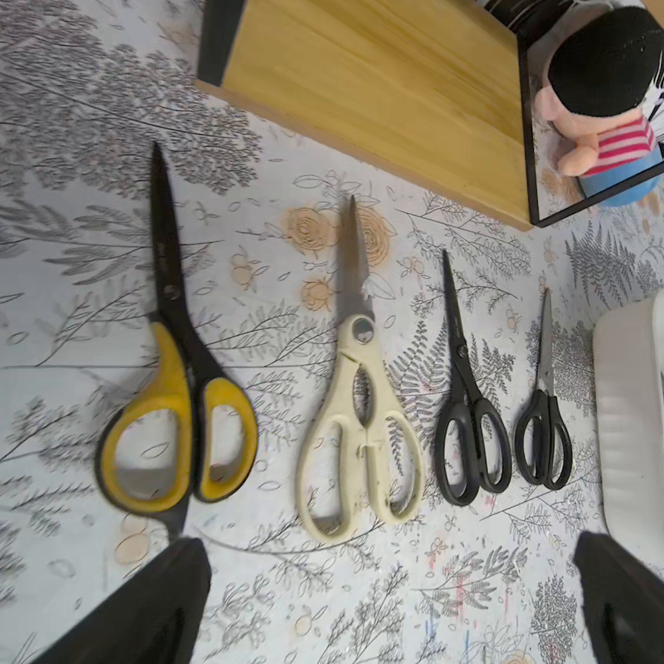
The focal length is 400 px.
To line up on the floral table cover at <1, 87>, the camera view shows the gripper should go up.
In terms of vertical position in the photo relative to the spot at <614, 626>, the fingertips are further up.
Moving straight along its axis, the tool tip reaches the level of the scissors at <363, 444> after 11.5 centimetres.
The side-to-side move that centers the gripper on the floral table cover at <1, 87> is 16.5 centimetres to the left.
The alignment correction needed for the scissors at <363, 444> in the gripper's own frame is 1.2 centimetres to the left and 7.3 centimetres down.
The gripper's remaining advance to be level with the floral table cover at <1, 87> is 13.5 centimetres.
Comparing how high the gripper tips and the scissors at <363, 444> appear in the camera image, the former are lower.
